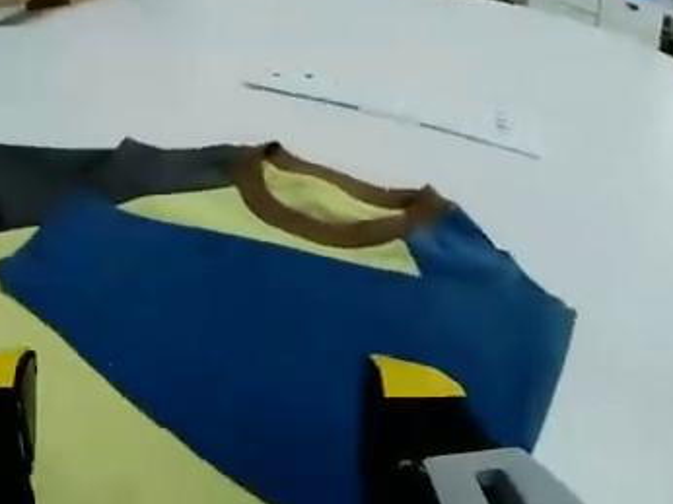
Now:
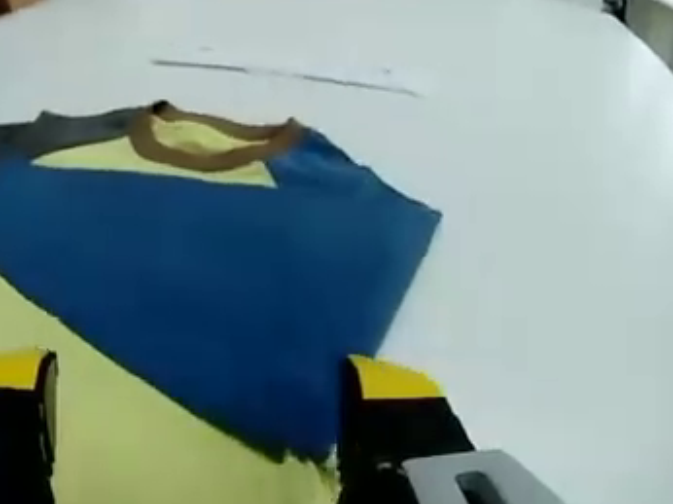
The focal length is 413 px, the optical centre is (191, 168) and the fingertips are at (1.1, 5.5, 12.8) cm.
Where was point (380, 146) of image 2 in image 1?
[497, 213]
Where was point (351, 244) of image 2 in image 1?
[500, 355]
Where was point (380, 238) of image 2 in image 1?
[526, 347]
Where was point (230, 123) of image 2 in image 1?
[354, 181]
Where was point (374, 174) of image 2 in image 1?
[515, 262]
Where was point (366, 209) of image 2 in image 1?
[511, 309]
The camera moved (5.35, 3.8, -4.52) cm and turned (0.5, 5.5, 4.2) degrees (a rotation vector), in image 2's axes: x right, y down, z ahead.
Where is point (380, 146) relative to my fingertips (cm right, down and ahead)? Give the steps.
Same point in image 1: (497, 213)
Lens distortion: too large to triangulate
Estimated depth: about 26.5 cm
Right of the camera: about 13.0 cm
Down from the camera: about -1.5 cm
Offset = (right, down, depth) - fingertips = (13.0, -1.5, 26.5) - (1.1, 5.5, 12.8) = (11.9, -7.0, 13.7) cm
Between the fingers? no
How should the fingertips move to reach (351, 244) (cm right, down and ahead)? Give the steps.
Same point in image 1: (500, 355)
Lens distortion: too large to triangulate
Estimated depth: about 19.3 cm
Right of the camera: about 7.9 cm
Down from the camera: about 3.8 cm
Offset = (right, down, depth) - fingertips = (7.9, 3.8, 19.3) - (1.1, 5.5, 12.8) = (6.8, -1.7, 6.5) cm
Between the fingers? no
